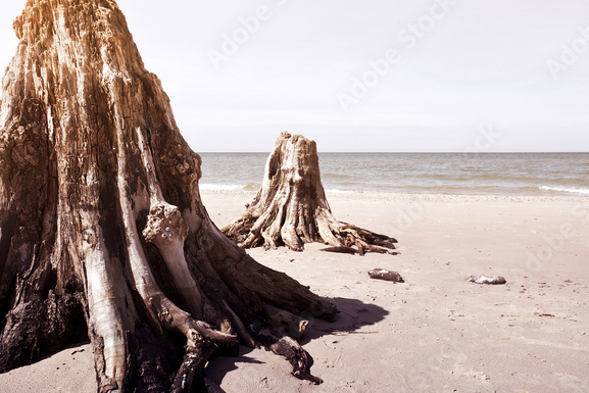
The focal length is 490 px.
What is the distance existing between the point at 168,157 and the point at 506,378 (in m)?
3.23

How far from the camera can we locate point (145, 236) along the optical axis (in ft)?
11.6

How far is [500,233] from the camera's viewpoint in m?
10.9

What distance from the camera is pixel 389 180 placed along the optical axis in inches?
1363

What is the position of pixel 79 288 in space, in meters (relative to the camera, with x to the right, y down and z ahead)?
(-1.63, 0.71, 3.83)

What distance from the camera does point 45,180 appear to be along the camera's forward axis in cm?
398

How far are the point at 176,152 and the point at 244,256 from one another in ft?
3.76

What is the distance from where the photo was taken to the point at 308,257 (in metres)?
8.40

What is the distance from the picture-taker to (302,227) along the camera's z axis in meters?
9.71

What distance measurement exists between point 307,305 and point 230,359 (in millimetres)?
1259

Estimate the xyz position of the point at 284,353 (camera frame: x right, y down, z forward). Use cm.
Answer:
(-7, 122, 376)

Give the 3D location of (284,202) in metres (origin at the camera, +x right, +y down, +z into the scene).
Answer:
(-0.19, 0.14, 9.99)

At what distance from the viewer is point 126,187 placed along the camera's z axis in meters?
3.85

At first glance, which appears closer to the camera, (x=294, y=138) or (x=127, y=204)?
(x=127, y=204)

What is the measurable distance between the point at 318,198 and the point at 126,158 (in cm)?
646

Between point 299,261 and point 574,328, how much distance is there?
4.36m

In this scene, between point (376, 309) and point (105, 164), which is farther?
point (376, 309)

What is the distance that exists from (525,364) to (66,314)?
3587 millimetres

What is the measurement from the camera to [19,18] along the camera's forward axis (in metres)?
4.22

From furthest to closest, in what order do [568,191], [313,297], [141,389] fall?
[568,191] → [313,297] → [141,389]

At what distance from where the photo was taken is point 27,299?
3.74 m

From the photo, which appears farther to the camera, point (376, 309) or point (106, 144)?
point (376, 309)

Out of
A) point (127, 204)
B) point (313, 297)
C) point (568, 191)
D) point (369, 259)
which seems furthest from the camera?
point (568, 191)
